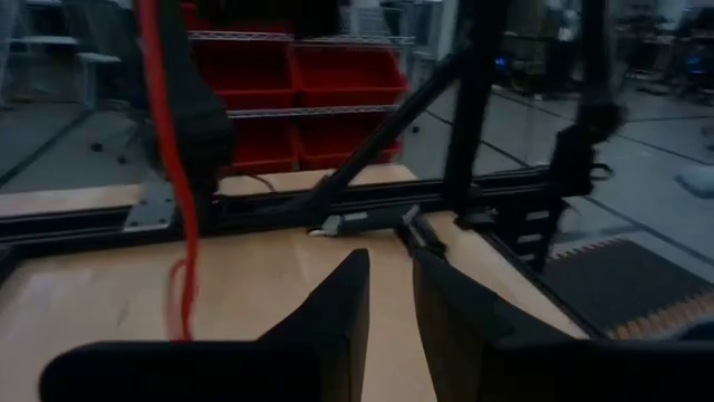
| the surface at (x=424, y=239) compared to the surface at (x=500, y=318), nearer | surface at (x=500, y=318) |
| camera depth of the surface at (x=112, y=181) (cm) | 227.7 |
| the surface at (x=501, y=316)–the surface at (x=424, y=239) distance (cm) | 40.1 |
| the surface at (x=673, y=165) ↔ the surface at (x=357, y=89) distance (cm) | 307.0 |
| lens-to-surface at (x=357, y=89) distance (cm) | 181.1 |
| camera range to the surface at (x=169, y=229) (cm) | 43.0 |
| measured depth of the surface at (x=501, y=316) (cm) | 6.6 |
